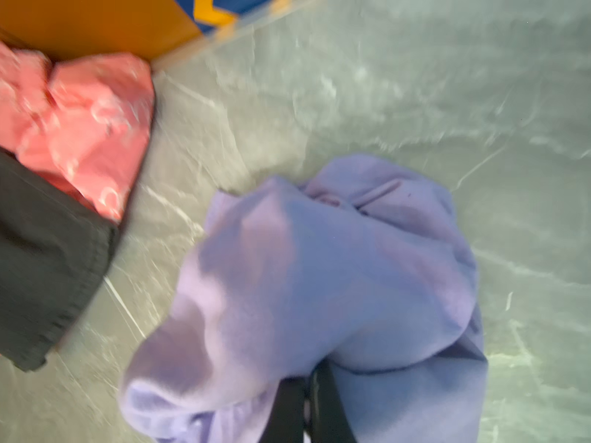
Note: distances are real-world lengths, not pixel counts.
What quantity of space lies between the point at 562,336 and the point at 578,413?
0.043 metres

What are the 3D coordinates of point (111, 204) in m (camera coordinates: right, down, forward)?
(-0.210, -0.019, 0.297)

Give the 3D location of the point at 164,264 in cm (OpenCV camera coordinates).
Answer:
(-15.0, 4.5, 29.6)

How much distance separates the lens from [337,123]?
0.759ft

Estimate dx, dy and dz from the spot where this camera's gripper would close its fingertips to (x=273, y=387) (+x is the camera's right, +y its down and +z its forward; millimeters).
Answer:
(-12, 11, 0)

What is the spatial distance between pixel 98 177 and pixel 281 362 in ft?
0.962

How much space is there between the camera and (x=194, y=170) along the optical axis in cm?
29.3

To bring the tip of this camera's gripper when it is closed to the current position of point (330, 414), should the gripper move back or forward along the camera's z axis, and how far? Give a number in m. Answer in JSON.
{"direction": "back", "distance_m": 0.033}

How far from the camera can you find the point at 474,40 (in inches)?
7.56

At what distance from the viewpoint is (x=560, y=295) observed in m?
0.159

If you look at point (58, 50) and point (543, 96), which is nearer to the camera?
point (543, 96)

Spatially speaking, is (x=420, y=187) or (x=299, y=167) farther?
(x=299, y=167)

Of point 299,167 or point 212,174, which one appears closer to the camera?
point 299,167

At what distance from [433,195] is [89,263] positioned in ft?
1.223

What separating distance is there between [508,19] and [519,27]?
0.011 m

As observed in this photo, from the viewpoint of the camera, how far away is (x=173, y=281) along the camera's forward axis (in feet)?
0.944

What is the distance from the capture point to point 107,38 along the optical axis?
333 millimetres

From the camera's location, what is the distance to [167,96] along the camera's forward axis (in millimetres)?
322

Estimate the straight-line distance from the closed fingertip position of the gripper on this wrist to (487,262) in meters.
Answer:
0.160

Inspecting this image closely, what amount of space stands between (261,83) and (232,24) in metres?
0.108

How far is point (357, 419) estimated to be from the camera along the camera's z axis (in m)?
0.098

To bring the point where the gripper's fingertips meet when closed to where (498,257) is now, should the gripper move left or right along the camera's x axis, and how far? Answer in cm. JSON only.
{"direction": "right", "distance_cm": 14.3}

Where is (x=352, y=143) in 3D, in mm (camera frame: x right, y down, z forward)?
(52, -67, 224)

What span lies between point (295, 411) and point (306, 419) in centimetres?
2.4

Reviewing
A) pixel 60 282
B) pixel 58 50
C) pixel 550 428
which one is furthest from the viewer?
pixel 58 50

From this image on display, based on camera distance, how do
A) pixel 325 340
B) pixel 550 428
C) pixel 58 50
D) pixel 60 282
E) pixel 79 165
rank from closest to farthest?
pixel 325 340
pixel 550 428
pixel 79 165
pixel 60 282
pixel 58 50

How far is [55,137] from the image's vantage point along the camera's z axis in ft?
0.868
